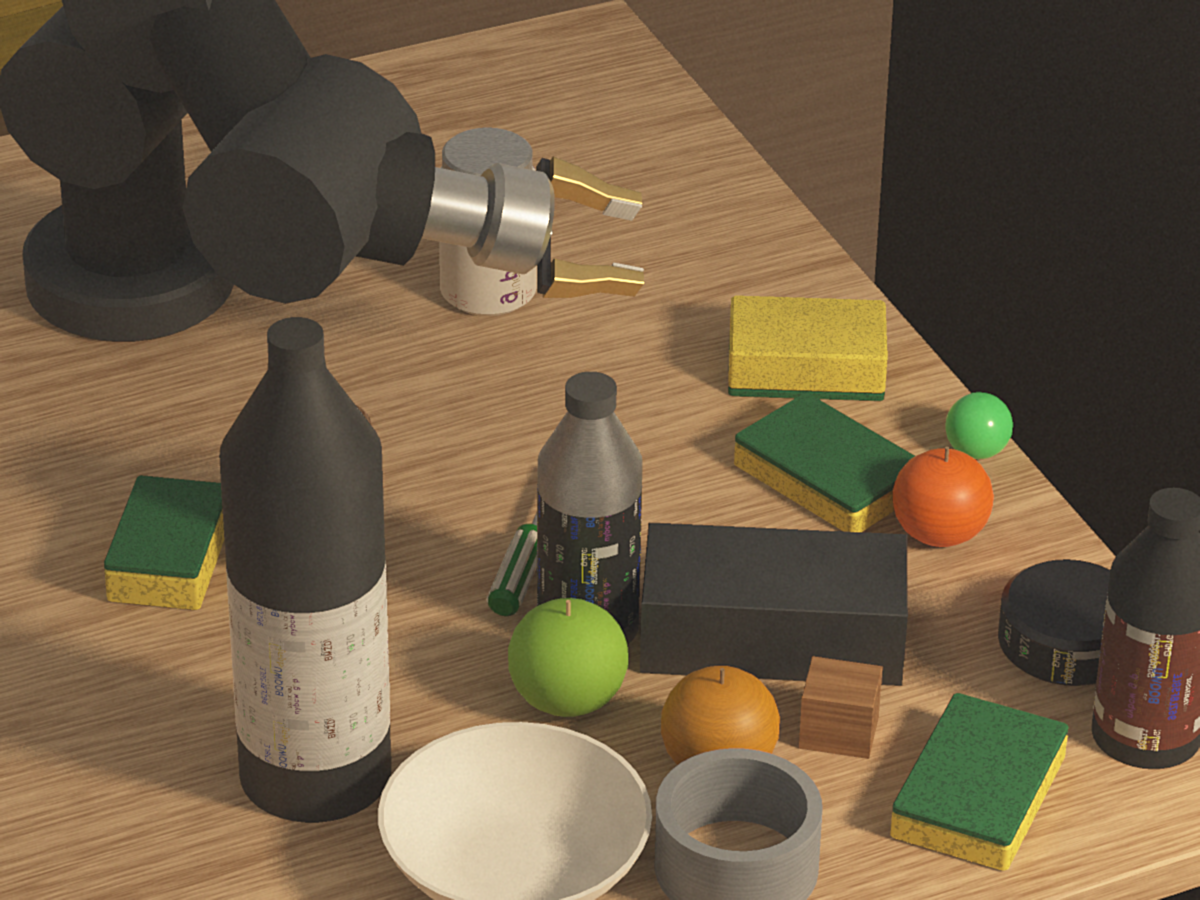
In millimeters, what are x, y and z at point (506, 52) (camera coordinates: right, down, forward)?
(-70, -297, 2819)

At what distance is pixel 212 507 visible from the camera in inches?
91.71

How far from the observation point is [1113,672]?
2169mm

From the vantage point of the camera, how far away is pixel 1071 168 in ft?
9.200

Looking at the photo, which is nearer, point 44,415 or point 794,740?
point 794,740

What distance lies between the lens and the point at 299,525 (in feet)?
6.627

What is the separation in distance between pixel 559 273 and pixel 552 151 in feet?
1.283

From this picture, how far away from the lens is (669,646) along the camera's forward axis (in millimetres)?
2242

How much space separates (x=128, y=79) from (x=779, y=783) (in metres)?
0.638

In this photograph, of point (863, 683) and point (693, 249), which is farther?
point (693, 249)

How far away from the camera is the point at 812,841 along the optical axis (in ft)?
6.832

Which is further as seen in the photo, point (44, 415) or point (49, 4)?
point (49, 4)

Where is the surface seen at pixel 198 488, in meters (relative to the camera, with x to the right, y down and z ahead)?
(-0.249, 0.024, 2.344)

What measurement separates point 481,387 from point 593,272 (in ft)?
0.557

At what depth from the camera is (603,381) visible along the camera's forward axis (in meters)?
2.189

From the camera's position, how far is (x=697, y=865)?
2.071m

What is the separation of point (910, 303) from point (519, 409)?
732mm
